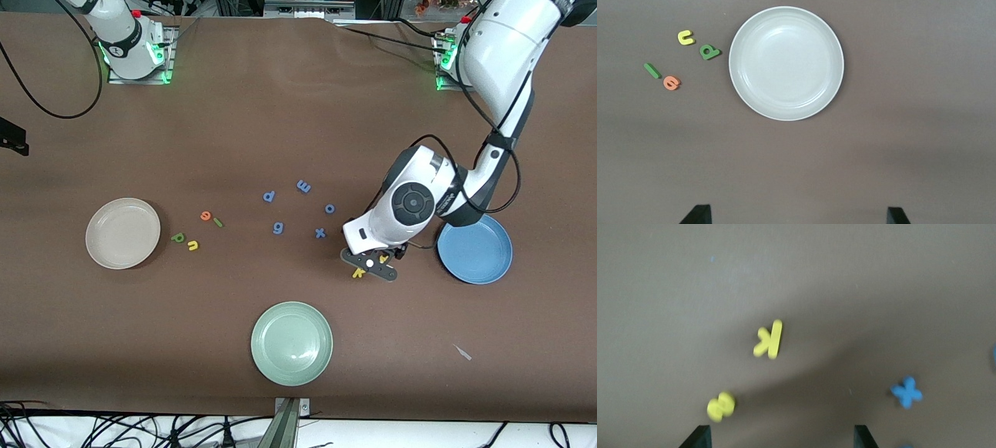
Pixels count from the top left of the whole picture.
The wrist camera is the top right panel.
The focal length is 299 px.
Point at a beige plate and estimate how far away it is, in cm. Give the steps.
Position in the image: (787, 63)
Endpoints: (728, 63), (844, 63)
Span in pixels = 844 − 728 = 116 px
Real span ≈ 20.2 cm
Depth = focal length × real span / span in pixels = 299 × 20.2 / 116 = 52.1 cm
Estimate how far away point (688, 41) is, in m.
0.523
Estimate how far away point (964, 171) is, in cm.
58.7
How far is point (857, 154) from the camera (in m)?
0.577
